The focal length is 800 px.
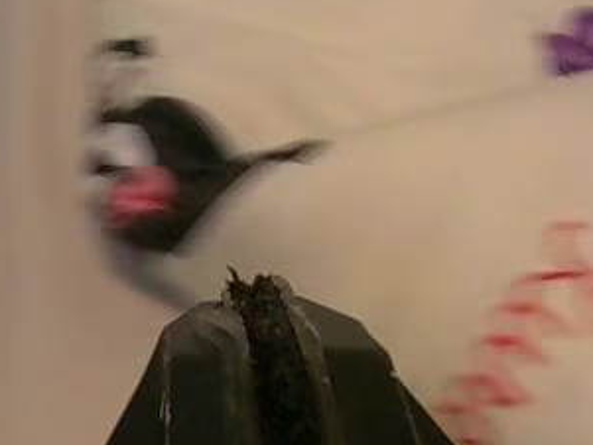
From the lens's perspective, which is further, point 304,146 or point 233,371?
point 304,146

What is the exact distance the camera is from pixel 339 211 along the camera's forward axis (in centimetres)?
32.3

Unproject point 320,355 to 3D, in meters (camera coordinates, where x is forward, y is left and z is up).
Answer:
(0.079, -0.002, -0.013)

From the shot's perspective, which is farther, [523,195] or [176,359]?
[523,195]

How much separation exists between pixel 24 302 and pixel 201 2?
19.4 centimetres

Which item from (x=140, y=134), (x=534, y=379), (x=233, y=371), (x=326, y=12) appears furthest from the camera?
(x=326, y=12)

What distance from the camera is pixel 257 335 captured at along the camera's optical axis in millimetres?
84

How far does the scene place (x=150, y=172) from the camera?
378 mm

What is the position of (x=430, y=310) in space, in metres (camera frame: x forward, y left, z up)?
(0.312, -0.048, -0.033)

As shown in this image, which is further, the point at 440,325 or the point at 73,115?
the point at 73,115

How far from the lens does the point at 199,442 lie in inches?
2.74

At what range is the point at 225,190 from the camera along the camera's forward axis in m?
0.34

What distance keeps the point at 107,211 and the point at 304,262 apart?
0.376ft

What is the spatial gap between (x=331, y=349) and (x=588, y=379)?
242 mm

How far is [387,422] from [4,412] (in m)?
0.32

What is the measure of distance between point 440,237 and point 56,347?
18.6 centimetres

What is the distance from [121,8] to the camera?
0.46 m

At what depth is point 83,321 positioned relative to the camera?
0.39 meters

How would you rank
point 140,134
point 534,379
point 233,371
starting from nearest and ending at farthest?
point 233,371 < point 534,379 < point 140,134

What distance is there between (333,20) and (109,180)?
0.514 feet

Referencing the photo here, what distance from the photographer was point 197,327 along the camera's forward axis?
86 mm

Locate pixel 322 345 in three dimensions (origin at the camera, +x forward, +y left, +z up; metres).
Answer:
(0.081, -0.002, -0.012)

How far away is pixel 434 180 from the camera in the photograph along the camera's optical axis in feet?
1.08
